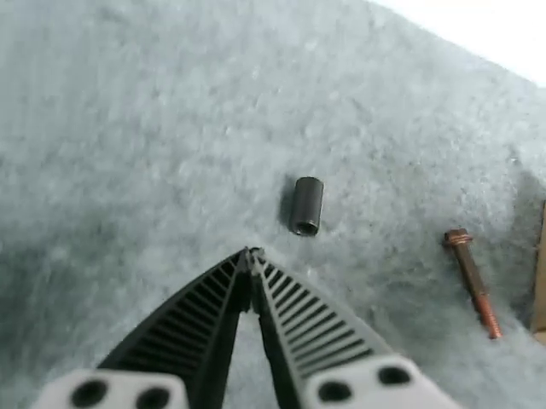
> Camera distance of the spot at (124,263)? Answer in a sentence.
The camera is separated from the spot at (124,263) by 7.3 in.
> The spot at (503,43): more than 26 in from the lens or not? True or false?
False
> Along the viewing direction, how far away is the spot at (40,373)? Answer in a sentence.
The distance between the camera and the spot at (40,373) comes out to 6.0 in.
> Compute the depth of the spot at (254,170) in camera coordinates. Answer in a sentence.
The spot at (254,170) sits 9.5 in from the camera.
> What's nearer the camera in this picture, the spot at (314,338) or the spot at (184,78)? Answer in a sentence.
Depth-wise, of the spot at (314,338) and the spot at (184,78), the nearer is the spot at (314,338).
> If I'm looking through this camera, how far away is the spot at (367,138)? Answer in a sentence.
The z-distance from the camera to the spot at (367,138) is 11.7 in.
